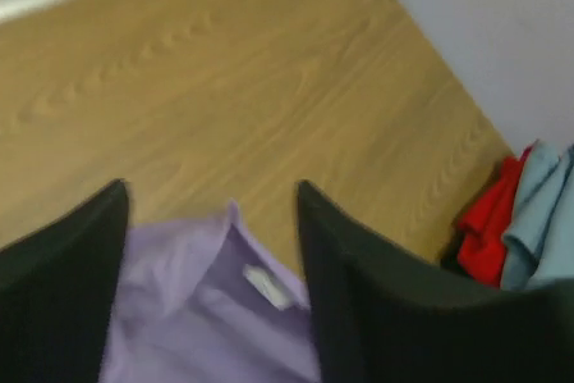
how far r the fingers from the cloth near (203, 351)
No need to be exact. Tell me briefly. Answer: The cloth near (203, 351) lies roughly 18 centimeters from the fingertips.
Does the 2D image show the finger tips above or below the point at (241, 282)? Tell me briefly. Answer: The finger tips appear above the point at (241, 282) in the 2D image.
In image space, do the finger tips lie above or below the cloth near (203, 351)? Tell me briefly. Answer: In the picture, the finger tips are above the cloth near (203, 351).
